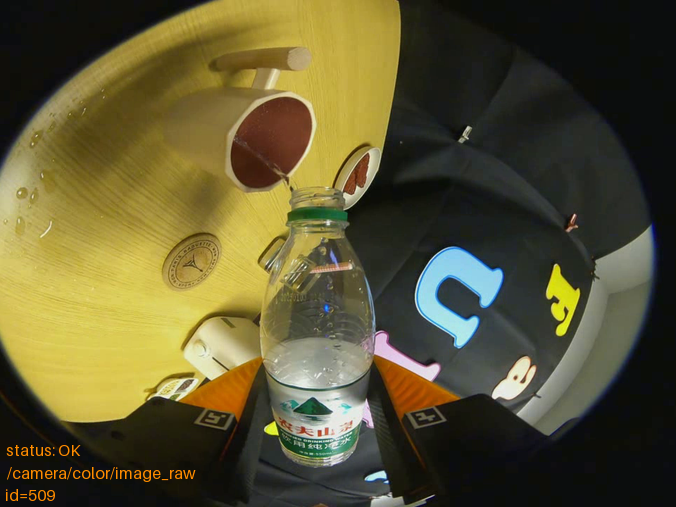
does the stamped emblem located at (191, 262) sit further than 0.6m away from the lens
No.
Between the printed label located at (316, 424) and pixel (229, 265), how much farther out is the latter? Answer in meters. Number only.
0.265
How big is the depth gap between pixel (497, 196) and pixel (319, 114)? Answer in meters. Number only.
0.432
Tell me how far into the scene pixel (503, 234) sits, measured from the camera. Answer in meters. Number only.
0.686
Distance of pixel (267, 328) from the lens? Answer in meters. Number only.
0.105
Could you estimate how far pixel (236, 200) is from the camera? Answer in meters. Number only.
0.287
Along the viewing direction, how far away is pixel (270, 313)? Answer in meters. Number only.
0.105
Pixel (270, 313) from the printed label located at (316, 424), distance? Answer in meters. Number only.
0.076
